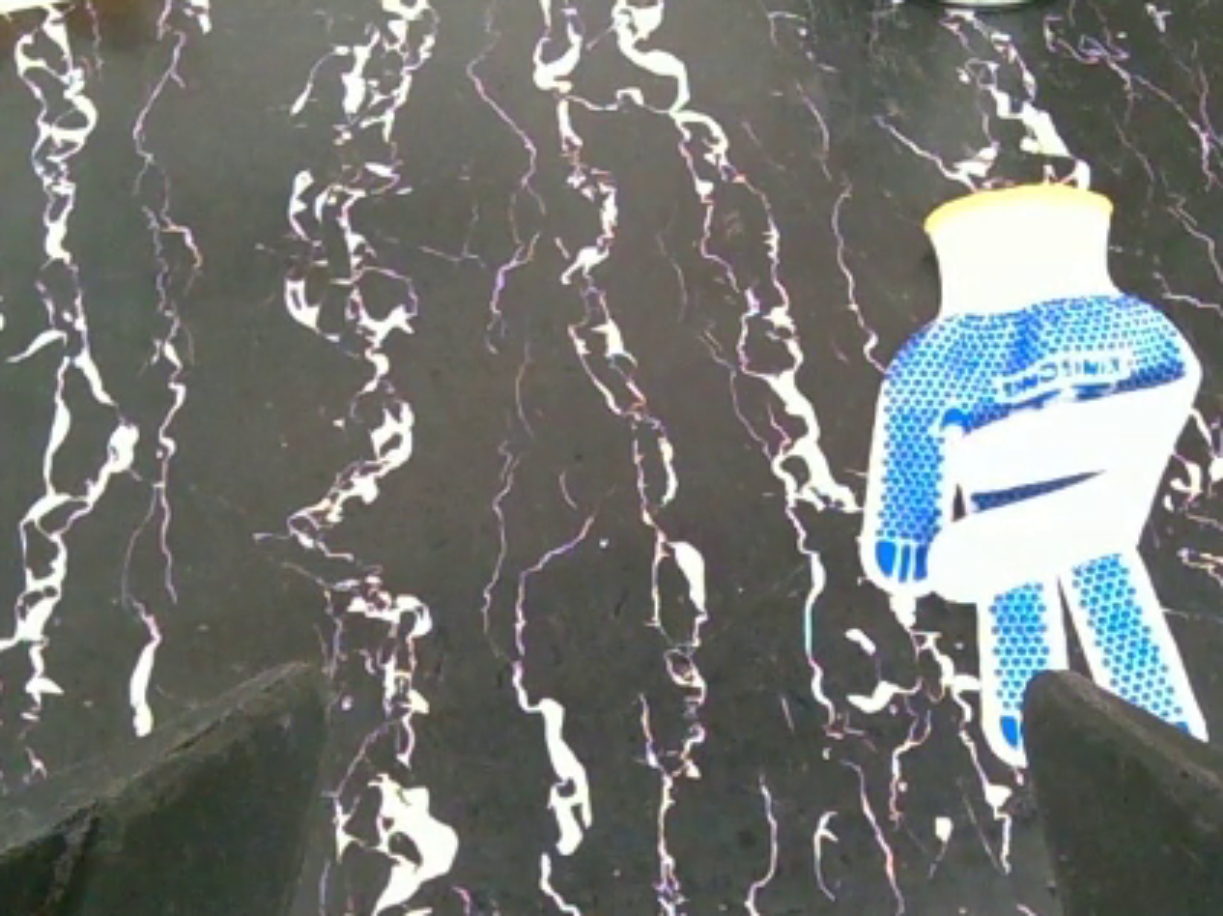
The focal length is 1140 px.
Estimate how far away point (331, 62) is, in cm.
50.2
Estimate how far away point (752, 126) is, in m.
0.476
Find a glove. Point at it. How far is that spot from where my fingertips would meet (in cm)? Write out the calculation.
Where the fingertips would meet: pixel (673, 695), depth ≈ 14.9 cm
Glove: pixel (1033, 413), depth ≈ 40.1 cm
Forward = object depth − fingertip depth = 40.1 − 14.9 = 25.2 cm
Right of the fingertips ≈ 12.6 cm
Down from the fingertips ≈ -6.8 cm
Distance = √(forward² + right² + down²) = √(25.2² + 12.6² + (-6.8)²) = 29.0 cm
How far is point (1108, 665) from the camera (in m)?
0.382
